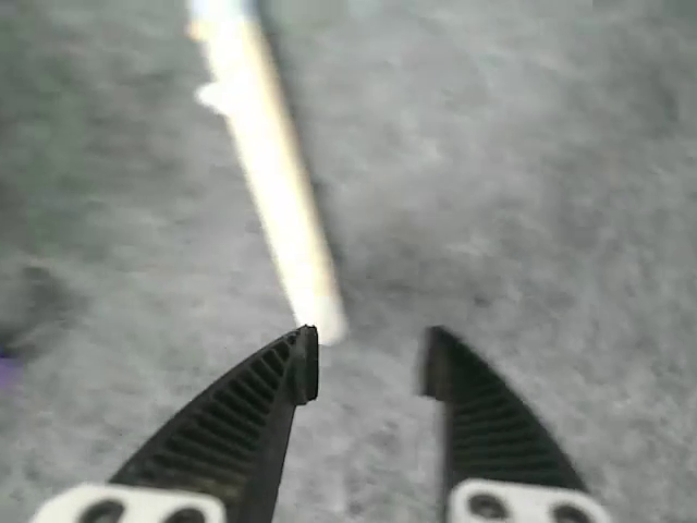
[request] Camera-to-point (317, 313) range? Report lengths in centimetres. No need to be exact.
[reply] about 14 centimetres
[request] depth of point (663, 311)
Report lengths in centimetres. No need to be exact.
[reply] about 14 centimetres
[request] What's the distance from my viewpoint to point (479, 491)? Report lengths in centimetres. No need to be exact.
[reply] about 7 centimetres
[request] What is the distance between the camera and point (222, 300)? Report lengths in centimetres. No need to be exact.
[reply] about 14 centimetres
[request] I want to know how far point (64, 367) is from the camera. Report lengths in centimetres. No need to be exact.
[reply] about 14 centimetres
